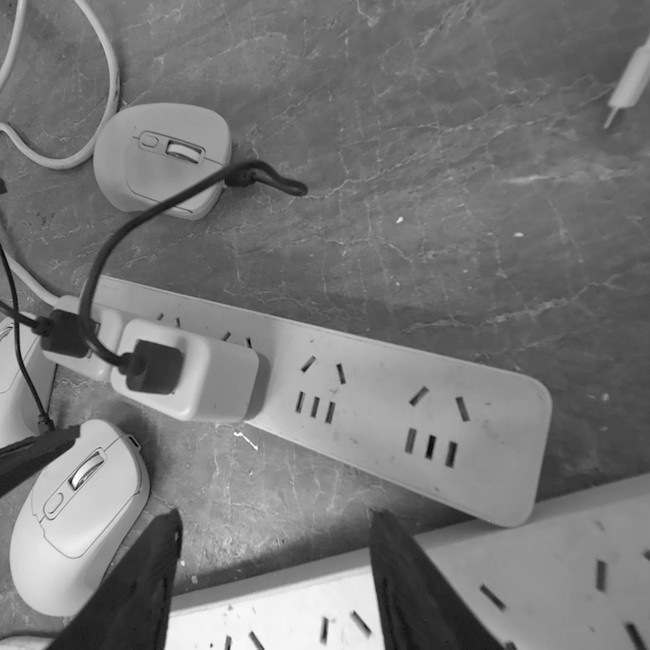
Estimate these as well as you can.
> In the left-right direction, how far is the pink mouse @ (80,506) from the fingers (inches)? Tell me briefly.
Roughly 3.9 in left.
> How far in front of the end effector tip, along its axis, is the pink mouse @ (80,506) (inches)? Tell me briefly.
Still 2.5 in.
